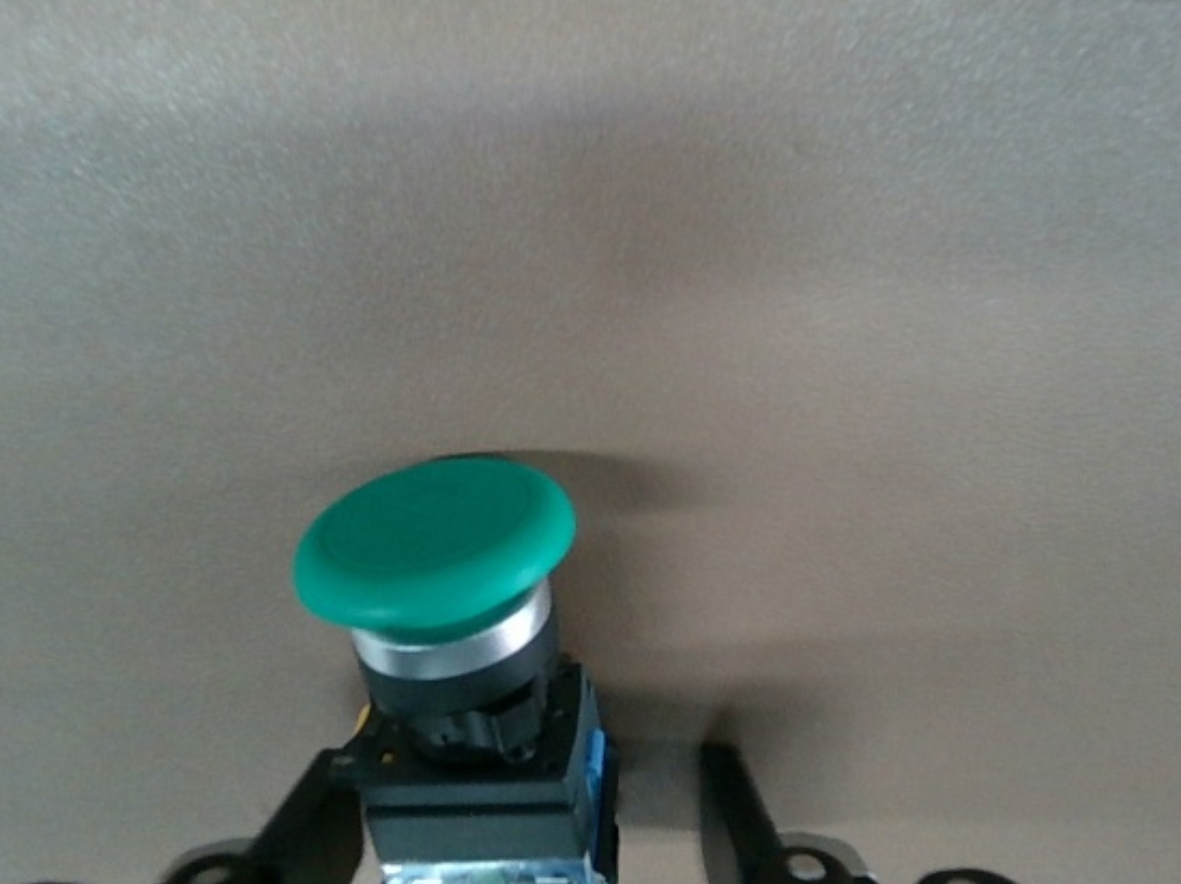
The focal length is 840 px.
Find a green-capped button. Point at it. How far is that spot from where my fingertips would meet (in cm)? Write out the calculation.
Where the fingertips would meet: at (530, 785), depth ≈ 16.4 cm
Green-capped button: at (430, 548), depth ≈ 11.1 cm
Forward = object depth - fingertip depth = 11.1 - 16.4 = -5.3 cm
Right of the fingertips ≈ -1.0 cm
Down from the fingertips ≈ -5.2 cm
Total distance = √(forward² + right² + down²) = √((-5.3)² + (-1.0)² + (-5.2)²) = 7.5 cm
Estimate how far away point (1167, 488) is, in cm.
12.2
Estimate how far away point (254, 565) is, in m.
0.141
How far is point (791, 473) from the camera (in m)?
0.126
